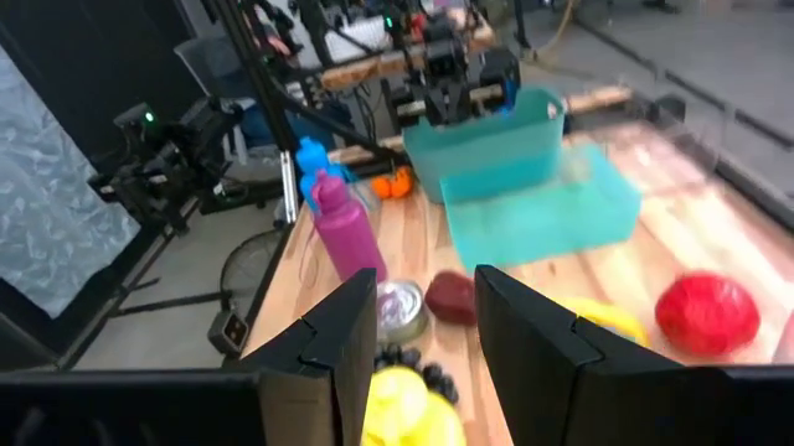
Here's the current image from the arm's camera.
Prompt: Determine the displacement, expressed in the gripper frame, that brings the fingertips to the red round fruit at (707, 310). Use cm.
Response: right by 27.4 / down by 14.9 / forward by 21.6

